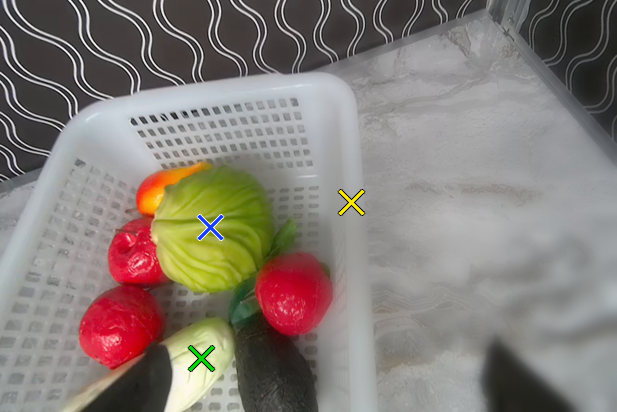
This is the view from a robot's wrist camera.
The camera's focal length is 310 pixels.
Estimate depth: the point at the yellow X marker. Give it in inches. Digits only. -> 8.2
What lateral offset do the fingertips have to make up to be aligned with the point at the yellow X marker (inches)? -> right 0.7
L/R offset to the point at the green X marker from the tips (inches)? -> left 3.6
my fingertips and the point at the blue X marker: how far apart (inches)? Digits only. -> 6.7
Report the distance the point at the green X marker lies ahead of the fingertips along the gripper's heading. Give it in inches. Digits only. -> 3.7
